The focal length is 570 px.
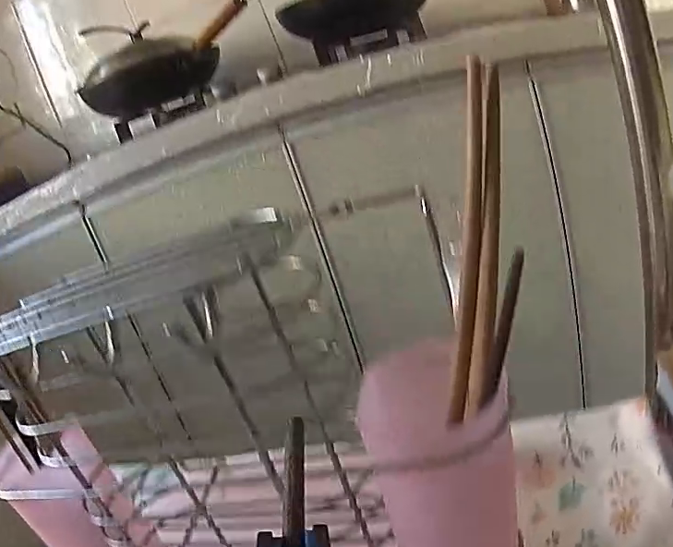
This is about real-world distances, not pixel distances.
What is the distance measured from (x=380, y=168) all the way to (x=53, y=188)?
574 mm

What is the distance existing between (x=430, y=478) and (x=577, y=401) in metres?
0.910

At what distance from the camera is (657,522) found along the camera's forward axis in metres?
0.278

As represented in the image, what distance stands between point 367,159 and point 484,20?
66.8cm

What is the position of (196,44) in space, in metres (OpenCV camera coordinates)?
(-0.259, -0.459, 1.032)

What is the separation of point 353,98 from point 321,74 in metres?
0.059

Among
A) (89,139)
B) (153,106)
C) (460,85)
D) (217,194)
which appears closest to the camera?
(460,85)

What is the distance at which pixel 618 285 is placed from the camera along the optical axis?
0.890 metres

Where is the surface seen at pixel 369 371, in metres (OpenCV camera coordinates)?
(0.013, 0.039, 0.227)

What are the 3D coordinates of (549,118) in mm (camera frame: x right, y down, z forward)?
(325, -249, 813)

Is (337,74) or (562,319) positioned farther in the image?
(562,319)

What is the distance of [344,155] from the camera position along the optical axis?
2.883 ft

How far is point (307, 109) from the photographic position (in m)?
0.857

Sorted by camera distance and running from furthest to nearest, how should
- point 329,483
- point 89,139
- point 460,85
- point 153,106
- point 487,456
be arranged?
point 89,139
point 153,106
point 460,85
point 329,483
point 487,456

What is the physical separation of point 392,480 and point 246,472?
231 mm

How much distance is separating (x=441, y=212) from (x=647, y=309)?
1.588ft

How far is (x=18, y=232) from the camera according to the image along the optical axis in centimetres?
98.4

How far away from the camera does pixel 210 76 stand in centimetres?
116.0

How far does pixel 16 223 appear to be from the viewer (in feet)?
3.178

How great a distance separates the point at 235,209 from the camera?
93.0 centimetres

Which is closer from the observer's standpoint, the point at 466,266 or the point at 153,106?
the point at 466,266

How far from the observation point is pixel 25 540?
3.327ft

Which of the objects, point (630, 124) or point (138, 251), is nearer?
point (630, 124)
